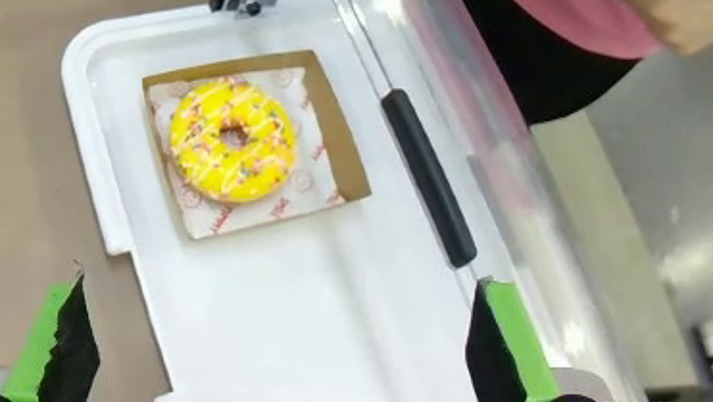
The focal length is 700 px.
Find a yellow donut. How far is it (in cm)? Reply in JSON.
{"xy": [233, 133], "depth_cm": 50.1}
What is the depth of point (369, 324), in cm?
48.7
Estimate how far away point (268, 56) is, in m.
0.543
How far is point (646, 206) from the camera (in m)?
1.797
